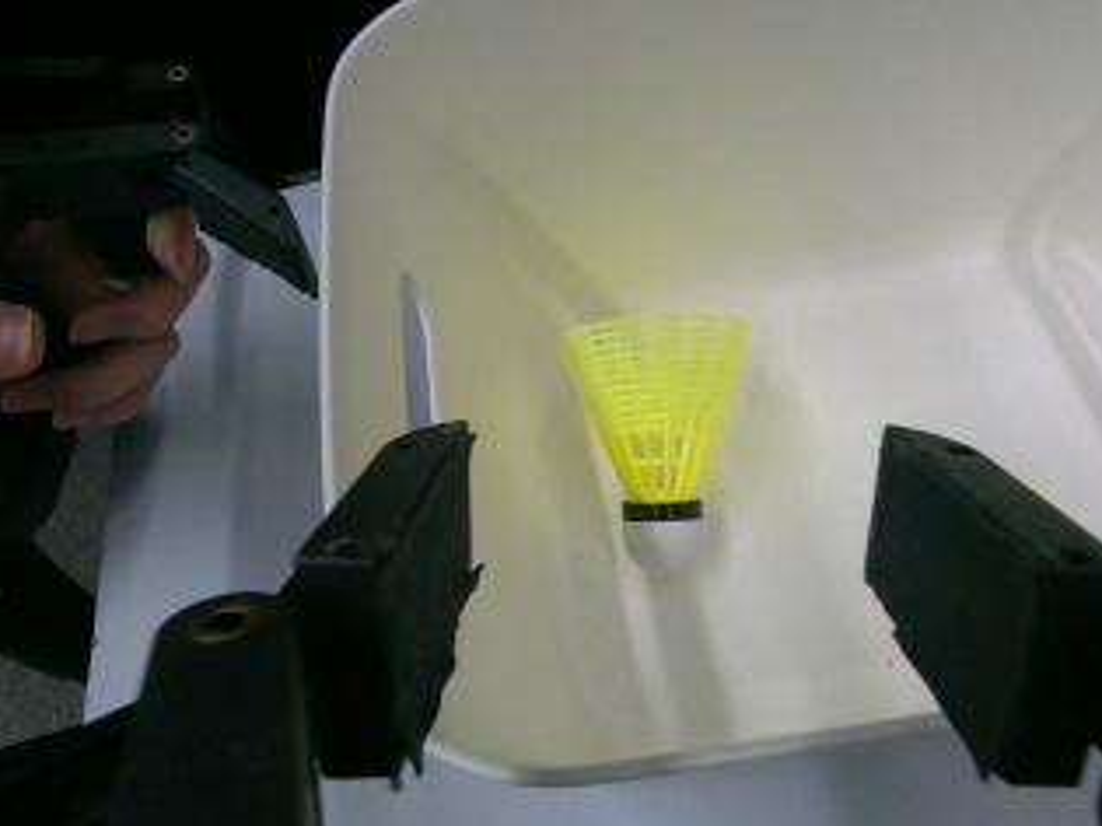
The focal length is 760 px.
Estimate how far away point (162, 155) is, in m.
0.186
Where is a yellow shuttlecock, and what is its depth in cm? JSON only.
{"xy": [652, 362], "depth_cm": 22.6}
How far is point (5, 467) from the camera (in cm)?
24.7
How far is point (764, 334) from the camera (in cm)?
29.4
